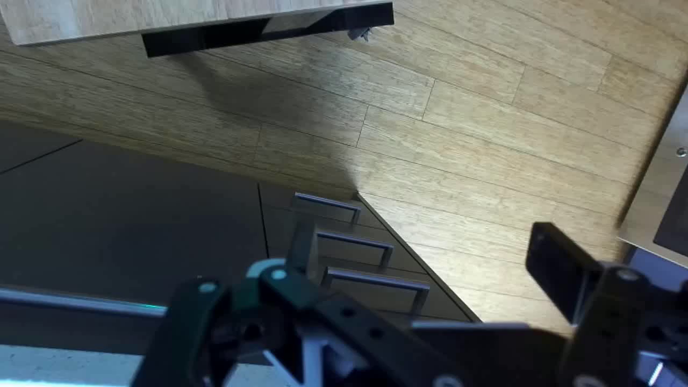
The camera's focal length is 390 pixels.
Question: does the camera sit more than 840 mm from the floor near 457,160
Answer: yes

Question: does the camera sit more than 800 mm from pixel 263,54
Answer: yes

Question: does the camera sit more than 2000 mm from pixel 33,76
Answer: no

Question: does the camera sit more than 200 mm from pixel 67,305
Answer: yes

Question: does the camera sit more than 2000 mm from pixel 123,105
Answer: no

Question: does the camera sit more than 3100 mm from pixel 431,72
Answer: no

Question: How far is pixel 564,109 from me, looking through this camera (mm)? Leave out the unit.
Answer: 1434

